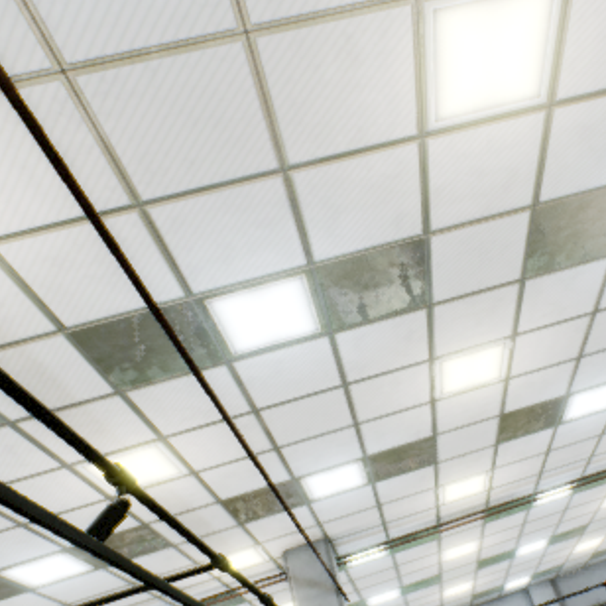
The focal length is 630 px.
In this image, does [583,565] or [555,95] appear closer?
[555,95]

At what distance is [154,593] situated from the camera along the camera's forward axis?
9481 millimetres

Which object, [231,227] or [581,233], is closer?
[231,227]

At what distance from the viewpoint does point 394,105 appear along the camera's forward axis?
3.84 m

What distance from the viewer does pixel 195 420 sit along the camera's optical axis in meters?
6.06

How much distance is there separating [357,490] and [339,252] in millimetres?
4606

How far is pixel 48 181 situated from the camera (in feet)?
12.7

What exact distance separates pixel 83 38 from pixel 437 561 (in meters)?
11.6

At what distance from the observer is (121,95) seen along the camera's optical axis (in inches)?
140

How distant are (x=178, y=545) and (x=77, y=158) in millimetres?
5993

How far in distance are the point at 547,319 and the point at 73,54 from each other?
457 cm

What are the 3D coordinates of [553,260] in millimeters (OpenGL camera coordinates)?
(2213, 366, -5279)

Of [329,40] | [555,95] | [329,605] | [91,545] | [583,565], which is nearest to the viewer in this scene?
[91,545]

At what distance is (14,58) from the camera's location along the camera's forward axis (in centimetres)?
334

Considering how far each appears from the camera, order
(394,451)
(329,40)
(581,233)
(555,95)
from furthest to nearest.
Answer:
(394,451) > (581,233) > (555,95) > (329,40)

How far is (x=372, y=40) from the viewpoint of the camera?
3522 mm

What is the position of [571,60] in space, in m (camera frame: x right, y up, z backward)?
(1.66, 1.48, -3.79)

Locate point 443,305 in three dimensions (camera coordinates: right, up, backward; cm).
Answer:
(127, -4, -547)

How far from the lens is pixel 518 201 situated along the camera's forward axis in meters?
4.64

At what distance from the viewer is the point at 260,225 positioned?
4380 mm

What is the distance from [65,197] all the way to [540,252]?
3.53 meters

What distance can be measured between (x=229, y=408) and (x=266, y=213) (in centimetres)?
237
